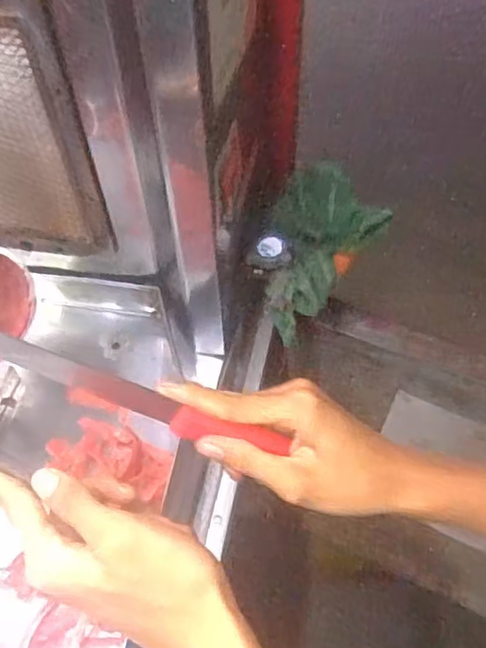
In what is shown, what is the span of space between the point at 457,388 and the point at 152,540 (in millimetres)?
425

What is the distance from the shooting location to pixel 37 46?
374 millimetres

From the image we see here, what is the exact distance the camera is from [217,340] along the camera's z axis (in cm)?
53.8

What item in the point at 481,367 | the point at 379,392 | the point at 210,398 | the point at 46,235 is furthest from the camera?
the point at 379,392

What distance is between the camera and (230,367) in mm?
541

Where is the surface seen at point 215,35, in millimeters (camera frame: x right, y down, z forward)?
(-17, -158, 344)

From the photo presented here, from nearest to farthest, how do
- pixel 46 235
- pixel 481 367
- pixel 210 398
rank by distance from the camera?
pixel 210 398
pixel 46 235
pixel 481 367

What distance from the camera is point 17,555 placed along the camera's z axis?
42.4cm

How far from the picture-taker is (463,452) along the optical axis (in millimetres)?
713

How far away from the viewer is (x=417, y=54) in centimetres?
56.1

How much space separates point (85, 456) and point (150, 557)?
193 mm

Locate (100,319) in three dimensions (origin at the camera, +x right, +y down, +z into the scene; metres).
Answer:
(-0.136, -0.001, 0.566)

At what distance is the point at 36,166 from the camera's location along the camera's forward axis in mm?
447

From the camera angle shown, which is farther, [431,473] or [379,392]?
[379,392]

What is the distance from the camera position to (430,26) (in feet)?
1.79

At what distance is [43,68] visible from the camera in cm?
38.5

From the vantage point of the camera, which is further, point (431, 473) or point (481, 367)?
point (481, 367)

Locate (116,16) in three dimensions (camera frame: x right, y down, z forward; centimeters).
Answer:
(-7.6, -17.8, 35.8)

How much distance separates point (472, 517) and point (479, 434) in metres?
0.33

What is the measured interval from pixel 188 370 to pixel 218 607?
27.0cm

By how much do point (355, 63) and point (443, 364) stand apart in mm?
301

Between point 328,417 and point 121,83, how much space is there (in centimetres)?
25.4
